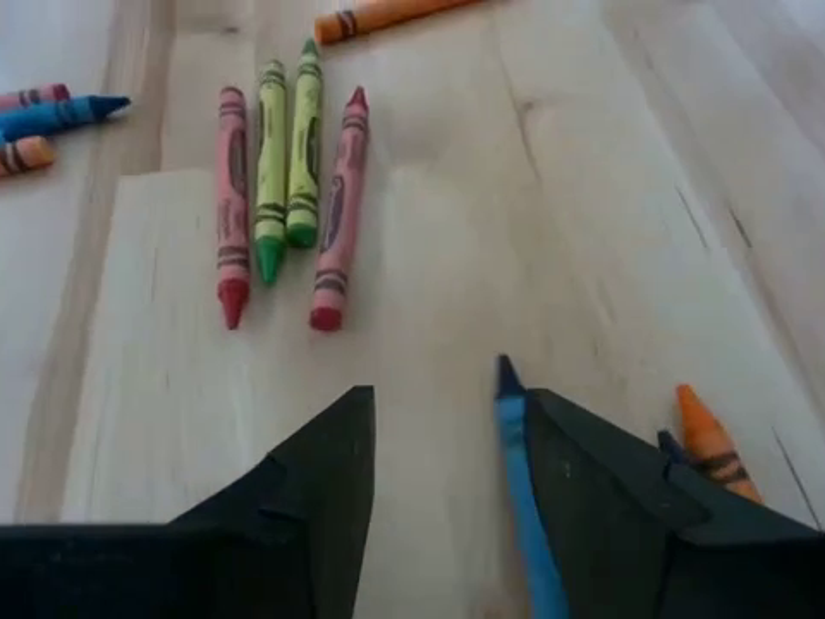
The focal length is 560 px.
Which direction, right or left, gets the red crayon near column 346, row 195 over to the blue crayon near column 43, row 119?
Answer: left
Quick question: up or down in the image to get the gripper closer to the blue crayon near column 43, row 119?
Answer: up
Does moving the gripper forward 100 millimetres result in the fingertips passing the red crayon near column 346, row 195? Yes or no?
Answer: yes
